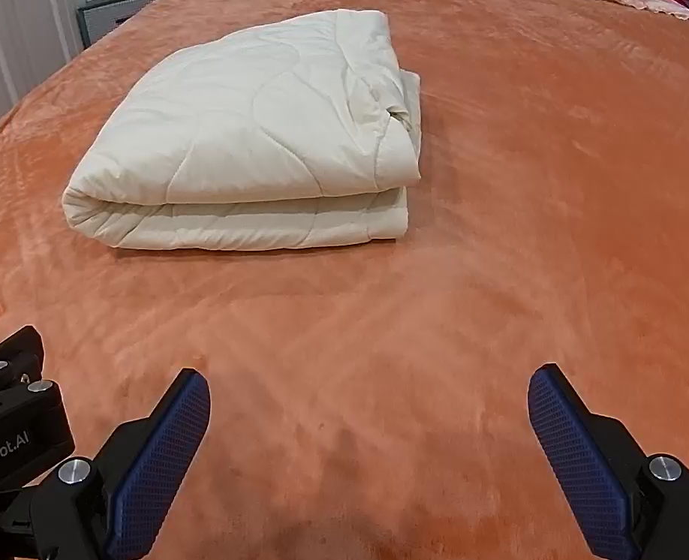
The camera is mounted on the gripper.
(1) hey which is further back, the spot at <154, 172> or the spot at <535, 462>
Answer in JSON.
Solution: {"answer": "spot at <154, 172>"}
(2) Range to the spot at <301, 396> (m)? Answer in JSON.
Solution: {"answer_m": 0.253}
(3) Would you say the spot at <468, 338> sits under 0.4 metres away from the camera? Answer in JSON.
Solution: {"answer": true}
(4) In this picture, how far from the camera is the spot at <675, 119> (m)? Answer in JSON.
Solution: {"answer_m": 0.489}
